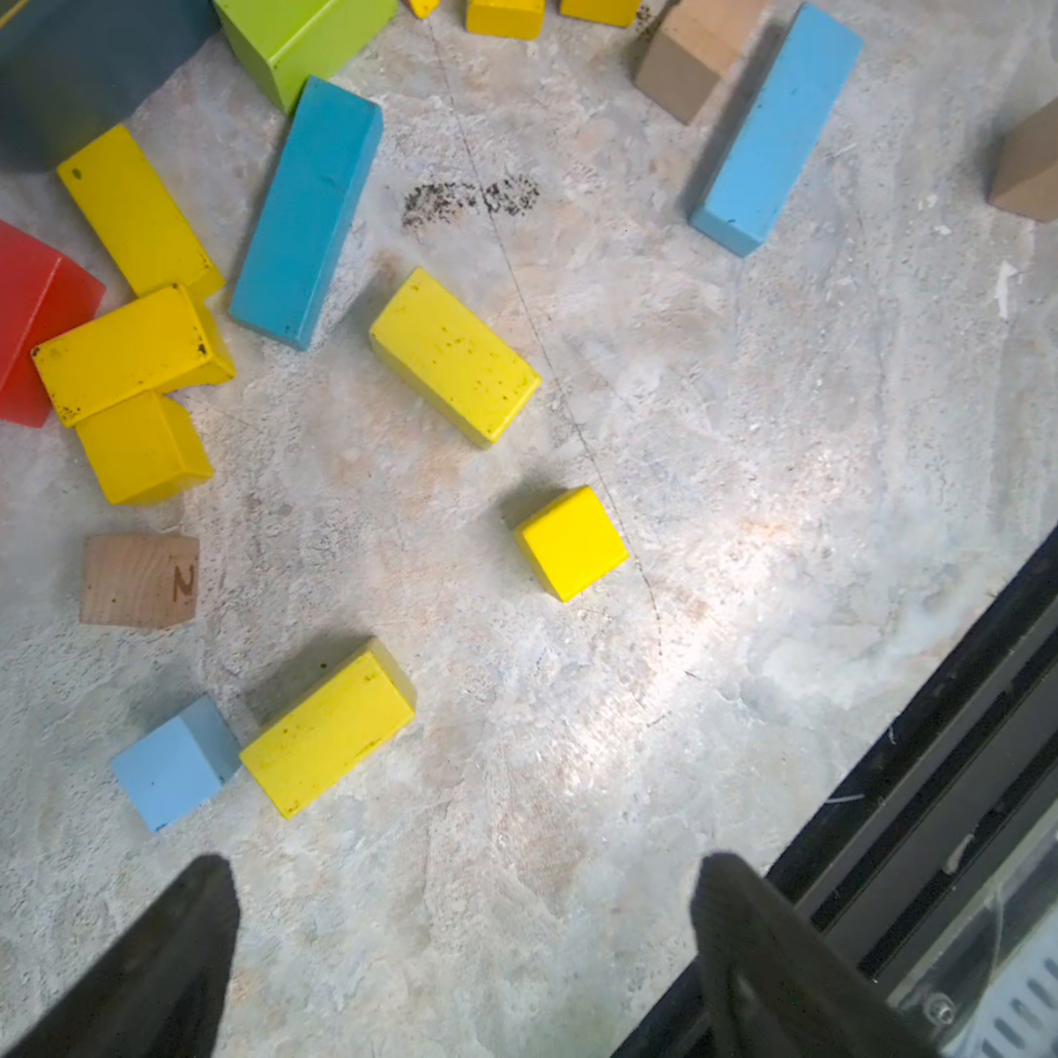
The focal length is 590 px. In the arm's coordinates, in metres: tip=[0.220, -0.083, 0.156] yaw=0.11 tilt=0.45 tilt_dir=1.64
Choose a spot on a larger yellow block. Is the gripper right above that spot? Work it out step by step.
Larger yellow block: at (435, 343)
Spot straight below the gripper: (457, 659)
Gap right in the picture ≈ -0.008 m
Gap up in the picture ≈ 0.112 m
Picture right, in the arm's axes = (cos(yaw), sin(yaw)) = (cos(0.11), sin(0.11)) = (0.994, 0.110)
Picture up, in the arm's axes = (-sin(yaw), cos(yaw)) = (-0.110, 0.994)
Move = gap right × picture right + gap up × picture up = -0.008 × (0.994, 0.110) + 0.112 × (-0.110, 0.994) = (-0.020, 0.110) m
New position = tip + move = (0.220, -0.083) + (-0.020, 0.110) = (0.200, 0.027) m
Distance to move = √((-0.020)² + 0.110²) = 0.112 m
Lined up (within 0.02 m)? 0.112 ≥ 0.02, so no
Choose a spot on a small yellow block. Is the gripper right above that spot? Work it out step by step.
Small yellow block: at (360, 707)
Spot straight below the gripper: (457, 659)
Gap right in the picture ≈ -0.034 m
Gap up in the picture ≈ -0.009 m
Picture right, in the arm's axes = (cos(yaw), sin(yaw)) = (cos(0.11), sin(0.11)) = (0.994, 0.110)
Picture up, in the arm's axes = (-sin(yaw), cos(yaw)) = (-0.110, 0.994)
Move = gap right × picture right + gap up × picture up = -0.034 × (0.994, 0.110) + (-0.009) × (-0.110, 0.994) = (-0.033, -0.013) m
New position = tip + move = (0.220, -0.083) + (-0.033, -0.013) = (0.187, -0.096) m
Distance to move = √((-0.033)² + (-0.013)²) = 0.035 m
Lined up (within 0.02 m)? 0.035 ≥ 0.02, so no
